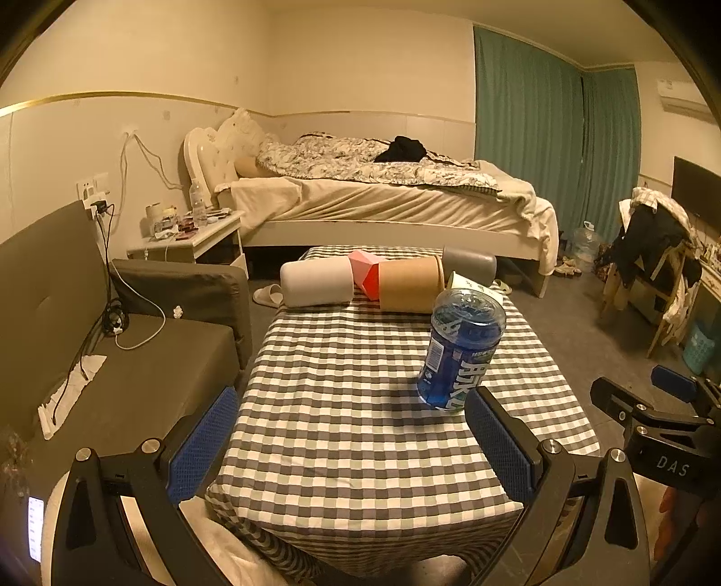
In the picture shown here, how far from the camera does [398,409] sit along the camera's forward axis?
0.264 metres

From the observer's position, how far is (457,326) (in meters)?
0.217

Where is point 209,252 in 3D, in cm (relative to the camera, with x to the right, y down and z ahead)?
(-63.9, -25.6, 113.0)

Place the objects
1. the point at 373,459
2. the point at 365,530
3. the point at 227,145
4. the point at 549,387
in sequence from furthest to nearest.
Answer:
the point at 227,145 → the point at 549,387 → the point at 373,459 → the point at 365,530

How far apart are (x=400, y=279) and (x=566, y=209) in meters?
3.589

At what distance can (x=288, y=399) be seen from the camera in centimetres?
27.1

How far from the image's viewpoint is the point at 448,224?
1314 mm

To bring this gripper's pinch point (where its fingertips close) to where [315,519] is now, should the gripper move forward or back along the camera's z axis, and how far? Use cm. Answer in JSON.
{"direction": "forward", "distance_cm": 3.6}

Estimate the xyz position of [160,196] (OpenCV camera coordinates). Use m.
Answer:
(-0.930, -0.552, 1.044)

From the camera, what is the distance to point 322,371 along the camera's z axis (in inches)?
12.12

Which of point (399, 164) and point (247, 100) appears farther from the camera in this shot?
point (247, 100)

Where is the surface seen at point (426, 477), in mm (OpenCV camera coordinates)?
(65, 142, 197)

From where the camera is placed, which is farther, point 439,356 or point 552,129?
point 552,129

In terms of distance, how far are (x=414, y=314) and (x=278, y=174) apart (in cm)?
139.1

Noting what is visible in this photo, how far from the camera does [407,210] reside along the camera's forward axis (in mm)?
1300

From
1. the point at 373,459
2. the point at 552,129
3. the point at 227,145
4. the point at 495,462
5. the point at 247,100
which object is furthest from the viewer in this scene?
the point at 552,129

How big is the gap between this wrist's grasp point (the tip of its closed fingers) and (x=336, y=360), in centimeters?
19.7

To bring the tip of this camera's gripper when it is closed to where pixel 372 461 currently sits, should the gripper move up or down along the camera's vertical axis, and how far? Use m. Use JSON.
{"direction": "down", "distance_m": 0.096}

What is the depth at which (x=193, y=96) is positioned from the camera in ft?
3.474

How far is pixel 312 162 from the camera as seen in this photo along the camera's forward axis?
148.6 centimetres

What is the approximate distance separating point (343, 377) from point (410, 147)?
1.935m

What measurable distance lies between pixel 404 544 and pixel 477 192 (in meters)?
1.446

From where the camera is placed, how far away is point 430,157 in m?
1.776

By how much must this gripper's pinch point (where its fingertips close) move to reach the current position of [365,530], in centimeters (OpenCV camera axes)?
(1.2, 13.2, 3.0)

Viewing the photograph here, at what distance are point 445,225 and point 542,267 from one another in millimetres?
682

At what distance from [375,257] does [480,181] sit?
1.113 metres
